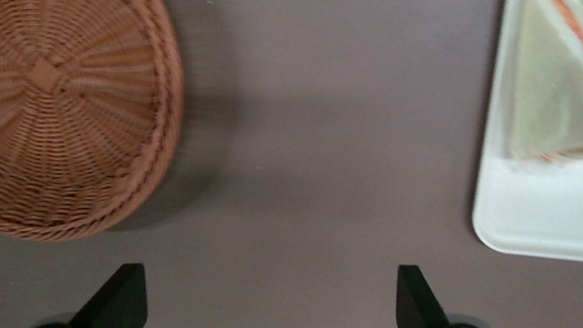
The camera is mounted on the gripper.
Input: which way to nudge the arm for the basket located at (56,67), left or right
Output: Left
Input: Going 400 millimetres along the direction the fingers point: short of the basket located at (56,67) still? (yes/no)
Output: No
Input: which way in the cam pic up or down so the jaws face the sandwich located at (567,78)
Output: Up
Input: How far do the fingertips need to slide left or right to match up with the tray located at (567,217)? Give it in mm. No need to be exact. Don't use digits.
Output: Right by two hundred forty-eight millimetres
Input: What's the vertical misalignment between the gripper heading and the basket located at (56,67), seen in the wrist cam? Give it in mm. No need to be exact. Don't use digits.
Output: Up by seventy-four millimetres
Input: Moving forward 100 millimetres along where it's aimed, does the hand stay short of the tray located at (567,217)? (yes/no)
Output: Yes
